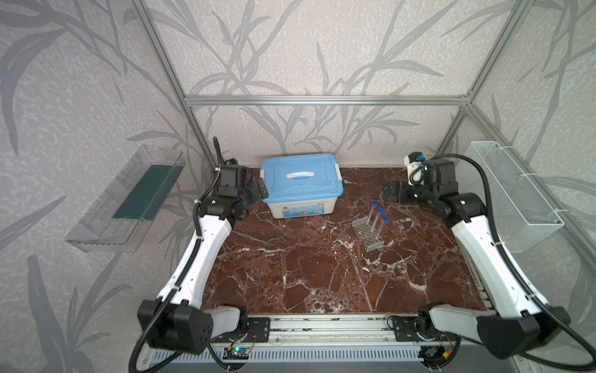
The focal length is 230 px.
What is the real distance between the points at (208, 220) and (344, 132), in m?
0.81
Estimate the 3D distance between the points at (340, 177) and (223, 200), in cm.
53.6
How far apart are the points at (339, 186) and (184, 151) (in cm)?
70.3
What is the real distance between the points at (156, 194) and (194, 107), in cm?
51.8
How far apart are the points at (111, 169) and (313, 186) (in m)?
0.64
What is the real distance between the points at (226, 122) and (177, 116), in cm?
19.6
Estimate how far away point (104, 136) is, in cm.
62.2
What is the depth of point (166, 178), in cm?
69.3
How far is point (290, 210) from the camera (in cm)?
98.2
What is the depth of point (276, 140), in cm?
114.9
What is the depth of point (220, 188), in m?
0.57
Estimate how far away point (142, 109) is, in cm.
76.5
